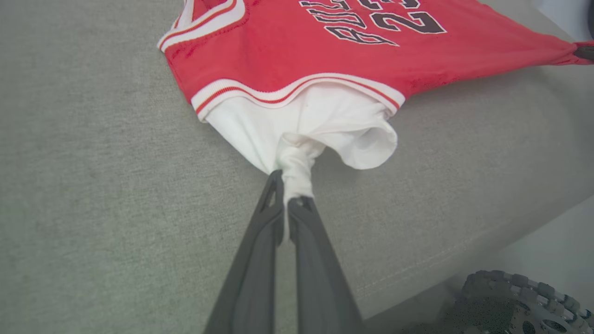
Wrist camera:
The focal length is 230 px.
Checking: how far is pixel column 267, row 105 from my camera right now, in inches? It's roughly 6.1in from the lens.
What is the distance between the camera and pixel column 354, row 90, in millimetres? The depth is 166mm.
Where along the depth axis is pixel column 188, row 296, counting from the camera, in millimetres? Maybe 125mm.
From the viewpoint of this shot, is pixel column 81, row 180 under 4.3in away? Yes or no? No.
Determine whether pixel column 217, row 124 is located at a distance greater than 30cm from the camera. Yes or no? No.
